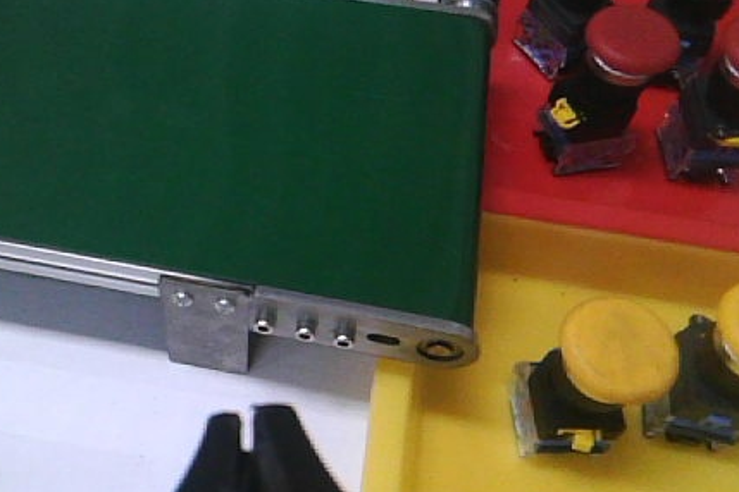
Question: If the yellow button at <619, 350> were moved halfway toward the metal bracket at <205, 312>, would it then be right of the metal bracket in the camera's view?
Answer: Yes.

Question: Would nudging the camera leftward bring the metal bracket closer to the middle of the view?
Answer: Yes.

Question: If a grasp were aimed at the exact centre of this view, on which side of the gripper would the yellow button at <619, 350> be, right or left?
Answer: Right.

